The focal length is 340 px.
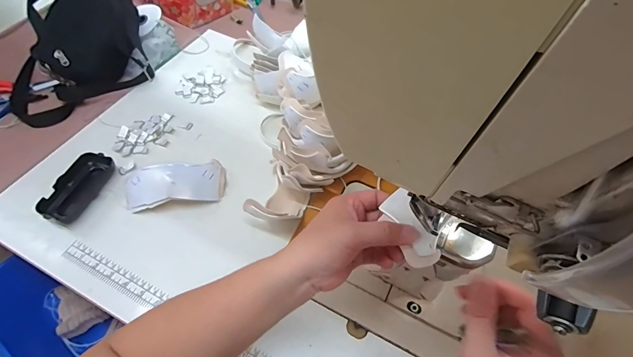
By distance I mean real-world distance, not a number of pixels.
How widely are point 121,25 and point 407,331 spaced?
28.75 inches

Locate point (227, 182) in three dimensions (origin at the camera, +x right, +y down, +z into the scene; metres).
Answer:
(-0.137, 0.007, 0.522)

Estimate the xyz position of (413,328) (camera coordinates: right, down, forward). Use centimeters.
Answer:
(11.8, 18.4, 41.8)

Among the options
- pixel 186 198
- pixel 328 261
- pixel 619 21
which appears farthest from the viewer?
pixel 186 198

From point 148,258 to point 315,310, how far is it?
0.27 metres

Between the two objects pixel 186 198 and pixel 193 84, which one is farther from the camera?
pixel 193 84

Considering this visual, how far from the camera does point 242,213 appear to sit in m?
0.52

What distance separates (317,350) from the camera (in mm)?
406

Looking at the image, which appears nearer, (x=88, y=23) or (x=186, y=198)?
(x=186, y=198)

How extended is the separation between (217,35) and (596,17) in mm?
768

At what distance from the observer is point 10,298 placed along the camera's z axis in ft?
3.24

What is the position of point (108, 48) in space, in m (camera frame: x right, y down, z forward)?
(-0.394, -0.247, 0.648)

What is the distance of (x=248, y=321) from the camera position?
0.964 ft

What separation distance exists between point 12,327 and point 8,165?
68.7 centimetres

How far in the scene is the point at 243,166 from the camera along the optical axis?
545mm

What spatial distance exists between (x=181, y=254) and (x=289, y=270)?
0.30 meters

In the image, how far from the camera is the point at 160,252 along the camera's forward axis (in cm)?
51.3

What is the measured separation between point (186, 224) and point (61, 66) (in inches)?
15.17

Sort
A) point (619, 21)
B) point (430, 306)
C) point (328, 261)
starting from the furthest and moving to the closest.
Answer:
point (430, 306) → point (328, 261) → point (619, 21)

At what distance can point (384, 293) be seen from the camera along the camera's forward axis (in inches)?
17.13

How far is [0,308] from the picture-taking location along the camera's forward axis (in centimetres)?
97.3

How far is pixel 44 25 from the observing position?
2.093ft

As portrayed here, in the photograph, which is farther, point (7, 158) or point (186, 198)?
point (7, 158)
